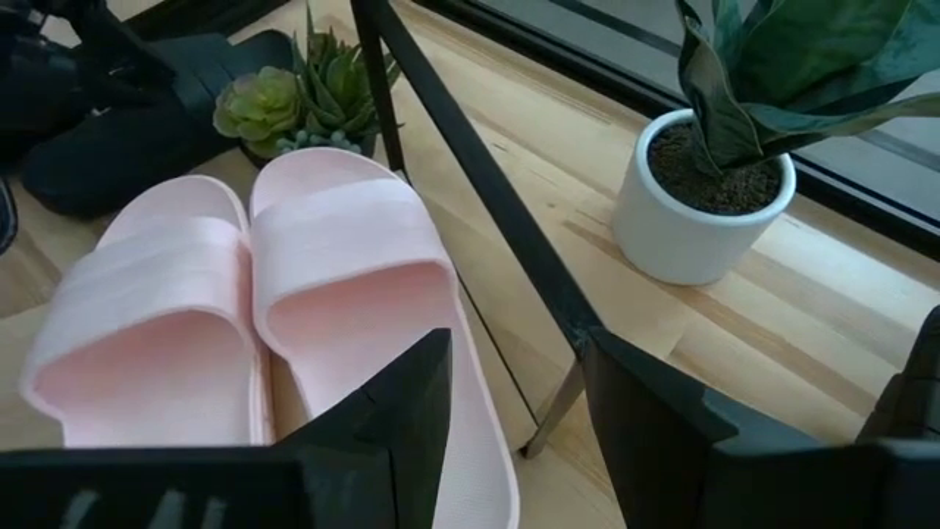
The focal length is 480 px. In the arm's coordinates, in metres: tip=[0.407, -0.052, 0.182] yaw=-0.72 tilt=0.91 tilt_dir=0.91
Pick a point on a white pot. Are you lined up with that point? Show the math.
White pot: at (705, 193)
Going straight down, the gripper lands at: (520, 471)
Offset right in the picture ≈ 0.117 m
Offset up in the picture ≈ 0.145 m
Picture right, in the arm's axes = (cos(yaw), sin(yaw)) = (cos(-0.72), sin(-0.72)) = (0.752, -0.659)
Picture up, in the arm's axes = (-sin(yaw), cos(yaw)) = (0.659, 0.752)
Move = offset right × picture right + offset up × picture up = 0.117 × (0.752, -0.659) + 0.145 × (0.659, 0.752) = (0.184, 0.032) m
New position = tip + move = (0.407, -0.052) + (0.184, 0.032) = (0.591, -0.020) m
Length of the move = √(0.184² + 0.032²) = 0.187 m
Lined up (within 0.02 m)? 0.187 ≥ 0.02, so no
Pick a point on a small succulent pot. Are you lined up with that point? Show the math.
Small succulent pot: at (301, 94)
Going straight down, the gripper lands at: (520, 471)
Offset right in the picture ≈ -0.136 m
Offset up in the picture ≈ 0.217 m
Picture right, in the arm's axes = (cos(yaw), sin(yaw)) = (cos(-0.72), sin(-0.72)) = (0.752, -0.659)
Picture up, in the arm's axes = (-sin(yaw), cos(yaw)) = (0.659, 0.752)
Move = offset right × picture right + offset up × picture up = -0.136 × (0.752, -0.659) + 0.217 × (0.659, 0.752) = (0.041, 0.253) m
New position = tip + move = (0.407, -0.052) + (0.041, 0.253) = (0.448, 0.201) m
Length of the move = √(0.041² + 0.253²) = 0.256 m
Lined up (within 0.02 m)? 0.256 ≥ 0.02, so no
